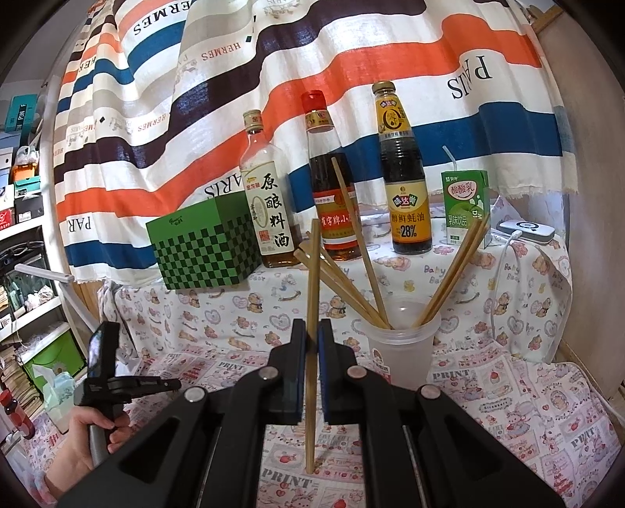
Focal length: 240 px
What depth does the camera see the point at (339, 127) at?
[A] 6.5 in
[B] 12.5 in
B
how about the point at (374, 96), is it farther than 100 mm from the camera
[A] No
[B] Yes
B
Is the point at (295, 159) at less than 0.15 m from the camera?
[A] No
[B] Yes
A
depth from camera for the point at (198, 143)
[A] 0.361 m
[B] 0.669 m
A
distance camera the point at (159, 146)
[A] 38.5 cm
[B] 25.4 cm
A
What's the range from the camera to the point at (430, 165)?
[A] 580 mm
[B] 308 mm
B
